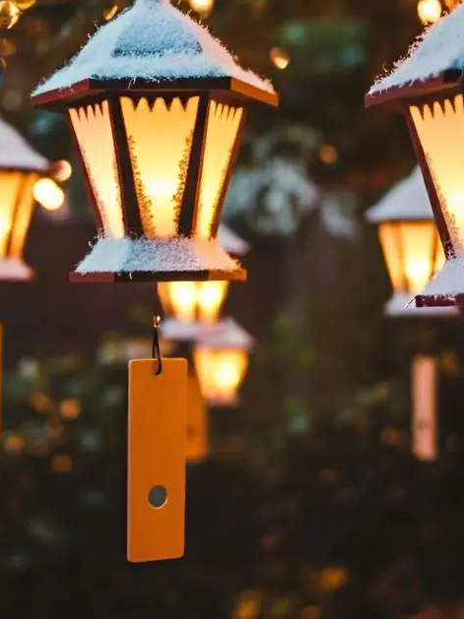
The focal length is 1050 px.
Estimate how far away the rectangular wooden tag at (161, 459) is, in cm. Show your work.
Endpoints: (155, 359), (152, 561)
Physical span ≈ 34.5 cm
Apparent span = √((155 − 152)² + (561 − 359)²) = 202 px
Depth = focal length × physical span ÷ apparent span = 1050 × 34.5 ÷ 202 = 179.3 cm
